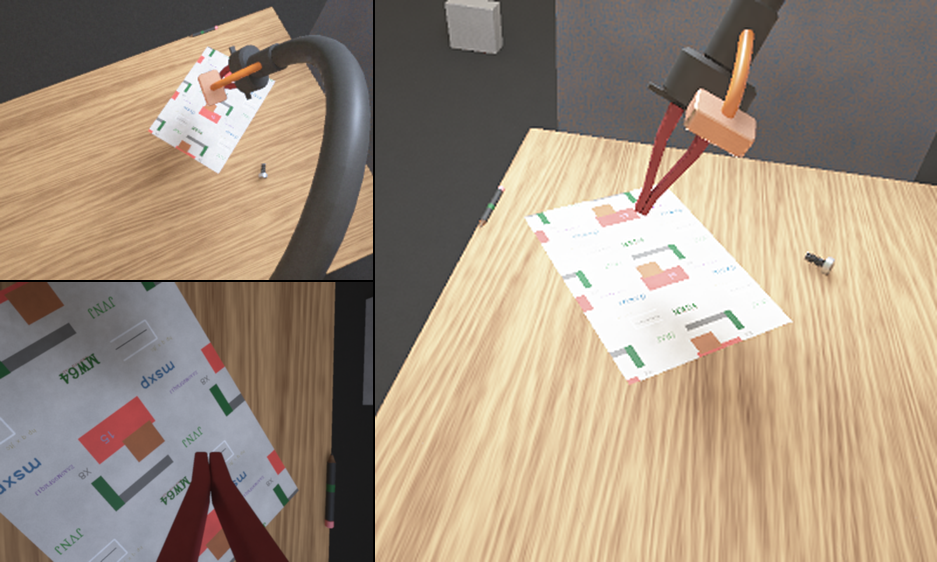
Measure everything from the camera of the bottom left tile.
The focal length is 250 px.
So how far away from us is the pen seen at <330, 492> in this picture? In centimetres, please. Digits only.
28.7

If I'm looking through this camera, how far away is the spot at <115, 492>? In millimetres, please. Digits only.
203

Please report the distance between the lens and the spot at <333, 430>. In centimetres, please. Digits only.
158.0

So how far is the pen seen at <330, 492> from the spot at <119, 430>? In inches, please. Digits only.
9.7

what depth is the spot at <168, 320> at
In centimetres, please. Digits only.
21.2

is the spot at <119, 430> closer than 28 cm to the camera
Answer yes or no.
Yes

